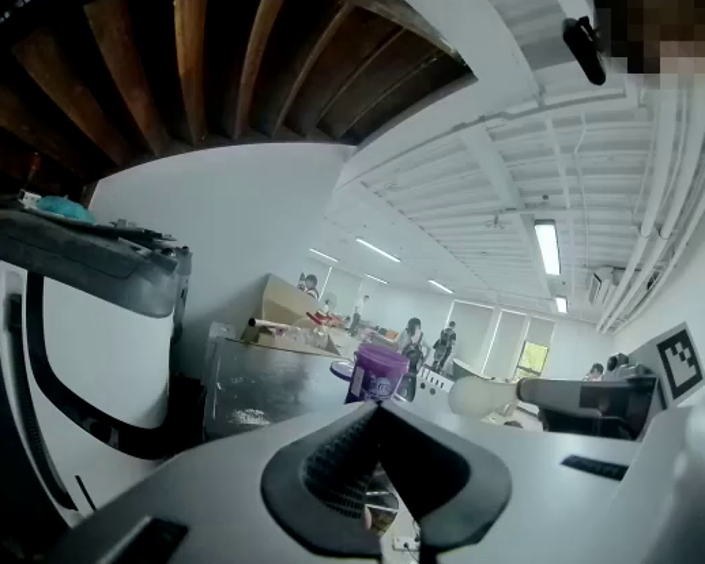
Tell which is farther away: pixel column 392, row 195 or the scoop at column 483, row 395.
pixel column 392, row 195
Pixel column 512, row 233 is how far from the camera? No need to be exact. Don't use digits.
two hundred twenty-nine centimetres
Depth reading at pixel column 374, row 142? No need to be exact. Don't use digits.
one hundred fifty-three centimetres
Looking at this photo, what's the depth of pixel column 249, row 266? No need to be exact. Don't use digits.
one hundred fifty-six centimetres
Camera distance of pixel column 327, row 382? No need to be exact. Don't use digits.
sixty-three centimetres
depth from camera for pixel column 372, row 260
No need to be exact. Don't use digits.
four hundred ninety-seven centimetres
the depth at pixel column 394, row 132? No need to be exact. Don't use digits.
one hundred thirty-five centimetres
